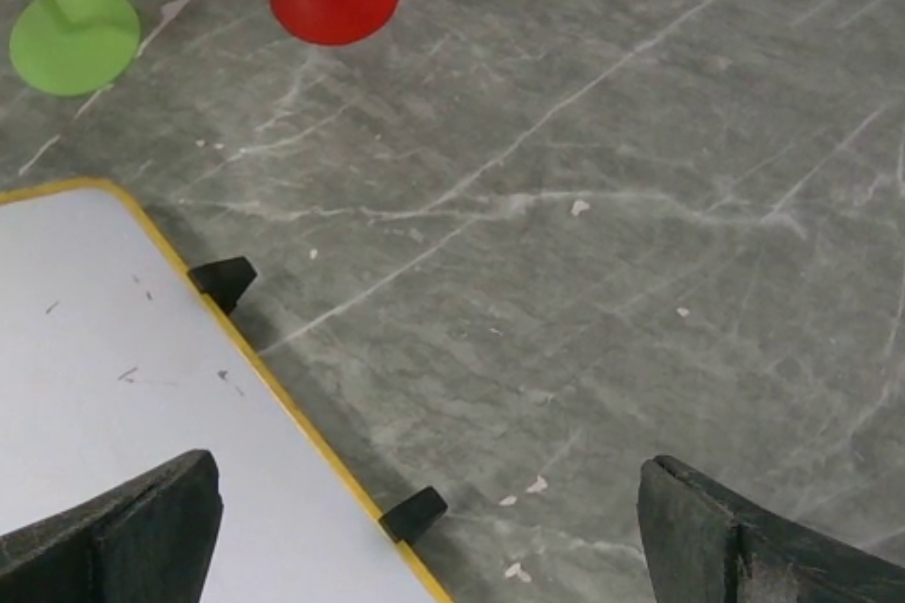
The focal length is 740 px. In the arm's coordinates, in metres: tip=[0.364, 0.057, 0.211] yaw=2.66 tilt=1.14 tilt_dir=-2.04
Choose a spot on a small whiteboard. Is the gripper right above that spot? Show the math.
Small whiteboard: pixel (38, 355)
Going straight down, the gripper lands at: (462, 526)
Offset right in the image ≈ -0.173 m
Offset up in the image ≈ 0.063 m
Image right, in the arm's axes = (cos(yaw), sin(yaw)) = (cos(2.66), sin(2.66)) = (-0.886, 0.463)
Image up, in the arm's axes = (-sin(yaw), cos(yaw)) = (-0.463, -0.886)
Move = offset right * image right + offset up * image up = -0.173 * (-0.886, 0.463) + 0.063 * (-0.463, -0.886) = (0.124, -0.136) m
Goal = tip + move = (0.364, 0.057) + (0.124, -0.136) = (0.488, -0.079) m
Length of the move = sqrt(0.124^2 + (-0.136)^2) = 0.184 m
Lined up (within 0.02 m)? 0.184 >= 0.02, so no
